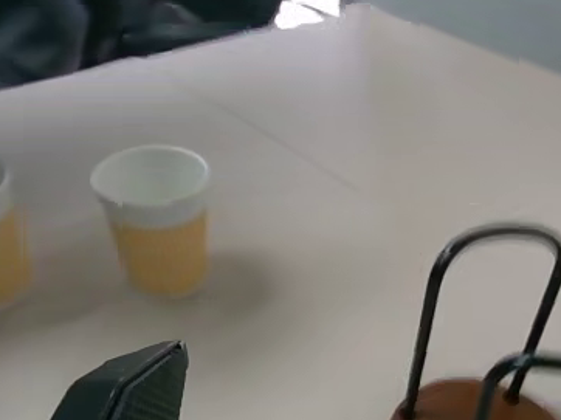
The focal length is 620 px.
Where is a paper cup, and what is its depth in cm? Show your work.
Location: (146, 231)
Edges: (150, 146), (150, 292)
Size in pixels = 292 - 146 = 146 px
Real size ≈ 9.5 cm
Distance = focal length * real size / size in pixels = 620 * 9.5 / 146 = 40.3 cm
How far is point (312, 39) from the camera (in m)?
0.806
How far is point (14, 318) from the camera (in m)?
0.391
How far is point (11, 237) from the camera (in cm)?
39.0
